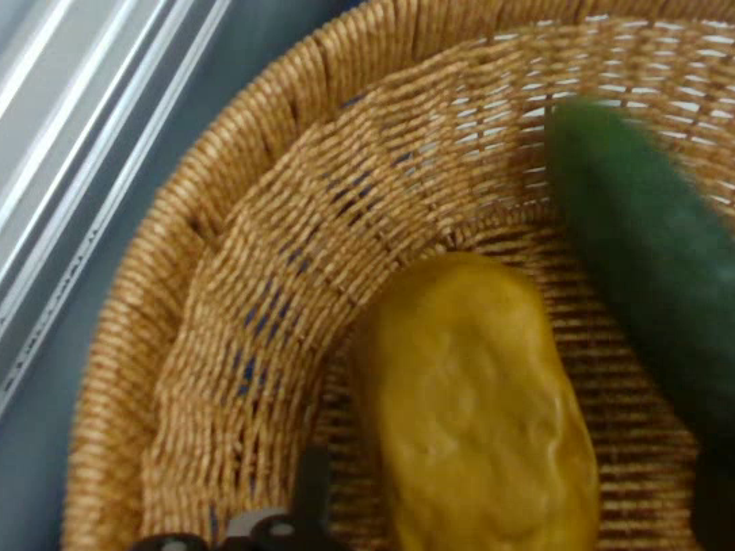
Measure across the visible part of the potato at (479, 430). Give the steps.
Actual size: about 5.1 cm
Edges: (371, 459), (577, 405)
Size in pixels = sqrt((577 - 371)^2 + (459 - 405)^2) = 213 px
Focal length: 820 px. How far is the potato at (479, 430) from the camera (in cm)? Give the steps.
Distance = focal length * actual size / size in pixels = 820 * 5.1 / 213 = 19.6 cm
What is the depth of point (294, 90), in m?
0.206
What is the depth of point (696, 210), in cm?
21.4
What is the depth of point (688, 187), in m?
0.219
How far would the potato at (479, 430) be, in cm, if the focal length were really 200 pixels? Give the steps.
Distance = focal length * actual size / size in pixels = 200 * 5.1 / 213 = 4.8 cm
